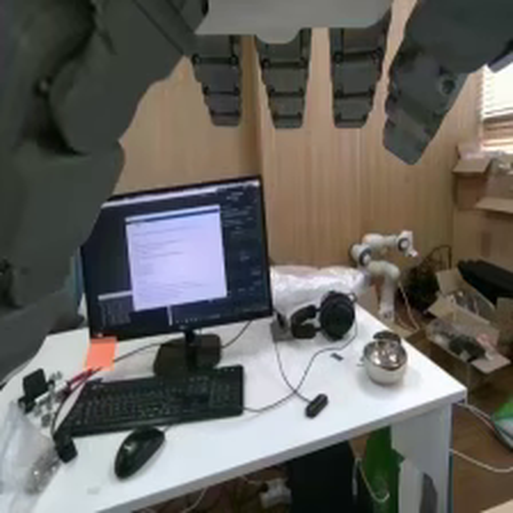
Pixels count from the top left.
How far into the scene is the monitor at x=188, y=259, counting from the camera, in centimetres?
I'd estimate 92.8 cm.
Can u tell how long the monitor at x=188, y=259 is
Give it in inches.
Best guess, 20.7 in.
